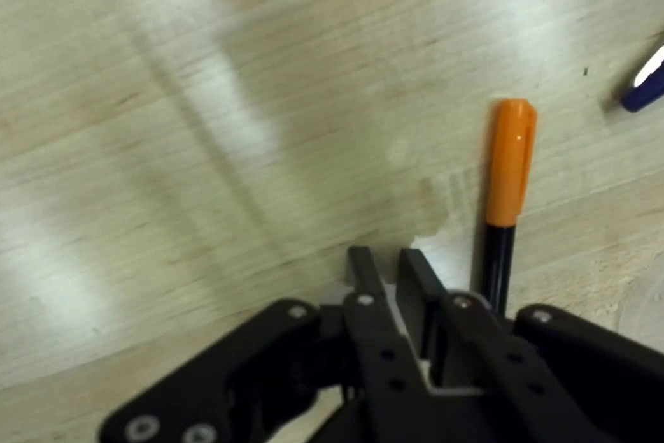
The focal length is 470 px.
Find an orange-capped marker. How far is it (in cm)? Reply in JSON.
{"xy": [517, 112], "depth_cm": 14.8}
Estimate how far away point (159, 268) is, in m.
0.171
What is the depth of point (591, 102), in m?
0.154
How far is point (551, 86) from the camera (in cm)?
15.2
